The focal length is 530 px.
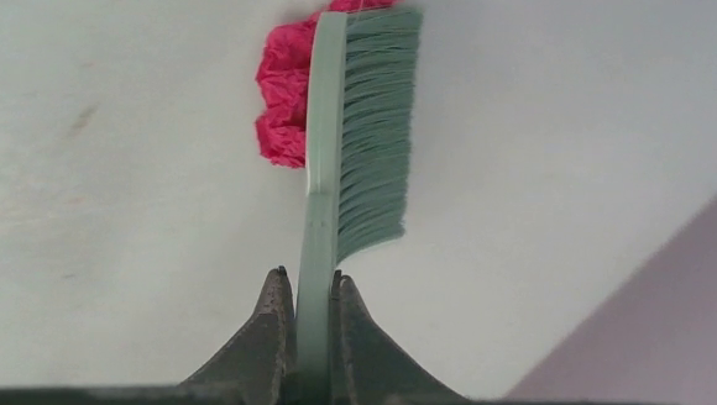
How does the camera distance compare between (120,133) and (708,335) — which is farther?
(708,335)

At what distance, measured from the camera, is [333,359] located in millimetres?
85

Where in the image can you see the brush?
[326, 210]

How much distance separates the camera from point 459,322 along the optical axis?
335 mm

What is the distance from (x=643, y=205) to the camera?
12.86 inches

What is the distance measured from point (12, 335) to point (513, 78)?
29.3 centimetres

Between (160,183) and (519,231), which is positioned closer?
(160,183)

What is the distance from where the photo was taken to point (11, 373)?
279mm

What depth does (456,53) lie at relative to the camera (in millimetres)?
259

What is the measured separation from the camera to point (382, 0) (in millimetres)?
236

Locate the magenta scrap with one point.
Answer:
(286,93)

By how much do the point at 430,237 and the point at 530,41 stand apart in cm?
11.2

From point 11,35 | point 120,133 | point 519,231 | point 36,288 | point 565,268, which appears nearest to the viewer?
point 11,35

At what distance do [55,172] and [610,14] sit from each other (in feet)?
0.90

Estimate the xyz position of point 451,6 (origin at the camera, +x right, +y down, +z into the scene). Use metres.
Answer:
(0.042, -0.089, 0.249)

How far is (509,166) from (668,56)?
0.313ft

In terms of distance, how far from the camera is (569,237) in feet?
1.06

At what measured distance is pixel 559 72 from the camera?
0.903 feet

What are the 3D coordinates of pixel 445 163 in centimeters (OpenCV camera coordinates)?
(4.5, -2.0, 28.4)
